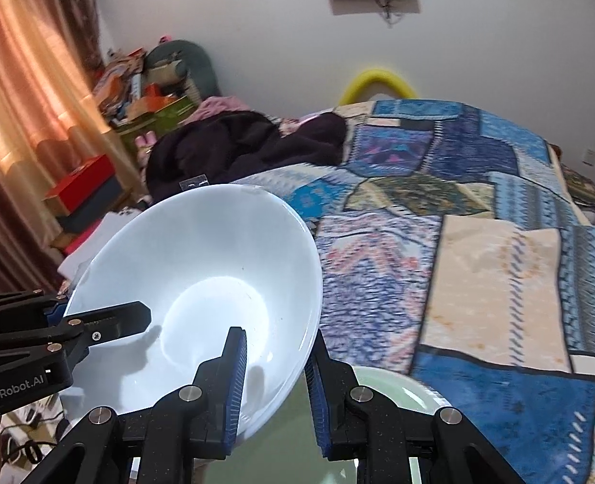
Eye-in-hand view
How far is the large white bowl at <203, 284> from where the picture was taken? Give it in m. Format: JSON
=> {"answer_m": 0.171}
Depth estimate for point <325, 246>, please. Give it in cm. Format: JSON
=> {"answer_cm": 38.8}
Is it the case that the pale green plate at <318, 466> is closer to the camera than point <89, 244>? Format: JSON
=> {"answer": true}
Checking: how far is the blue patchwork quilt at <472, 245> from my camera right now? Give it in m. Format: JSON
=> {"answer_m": 0.306}
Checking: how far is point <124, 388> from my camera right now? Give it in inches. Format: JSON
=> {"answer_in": 5.0}
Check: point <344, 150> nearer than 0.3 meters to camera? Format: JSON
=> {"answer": false}
